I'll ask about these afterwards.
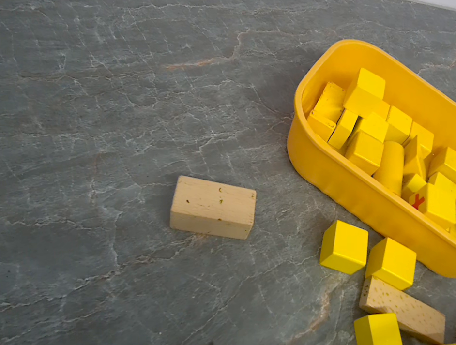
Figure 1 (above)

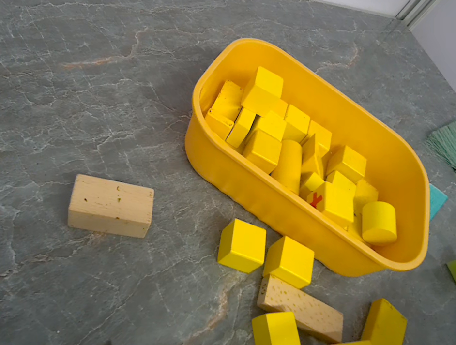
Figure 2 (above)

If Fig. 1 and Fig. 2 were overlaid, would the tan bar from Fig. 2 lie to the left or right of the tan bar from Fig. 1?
left
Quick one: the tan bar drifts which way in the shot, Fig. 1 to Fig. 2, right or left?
left
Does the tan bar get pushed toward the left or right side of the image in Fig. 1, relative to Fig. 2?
right
